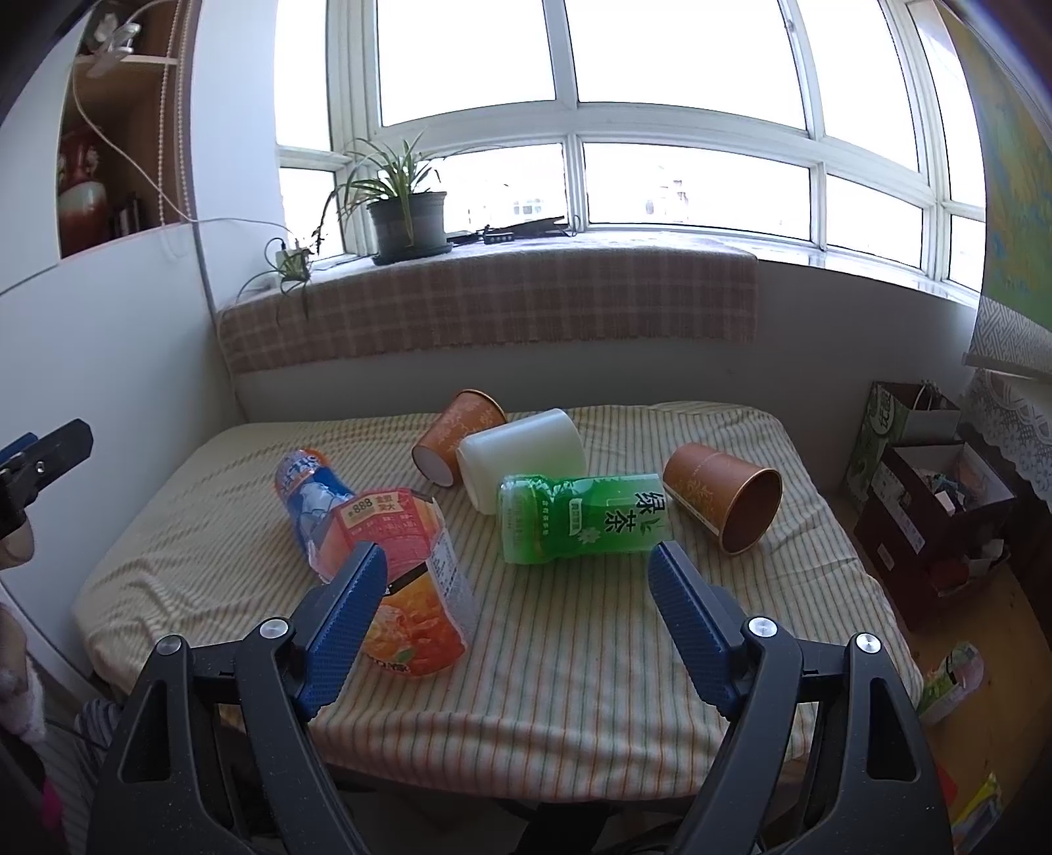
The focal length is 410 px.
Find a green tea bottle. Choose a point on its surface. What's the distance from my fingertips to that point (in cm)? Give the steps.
Where the fingertips would meet: at (522, 548), depth ~ 12.9 cm
Green tea bottle: at (549, 517), depth ~ 26.3 cm
Ahead = object depth - fingertip depth = 26.3 - 12.9 = 13.4 cm
Right of the fingertips ~ 1.9 cm
Down from the fingertips ~ 1.7 cm
Straight-line distance = sqrt(ahead**2 + right**2 + down**2) = sqrt(13.4**2 + 1.9**2 + 1.7**2) = 13.6 cm
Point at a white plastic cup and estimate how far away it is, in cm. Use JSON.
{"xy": [542, 443], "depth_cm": 32.9}
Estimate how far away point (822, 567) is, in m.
0.244
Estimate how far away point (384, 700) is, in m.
0.203
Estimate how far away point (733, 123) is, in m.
0.879
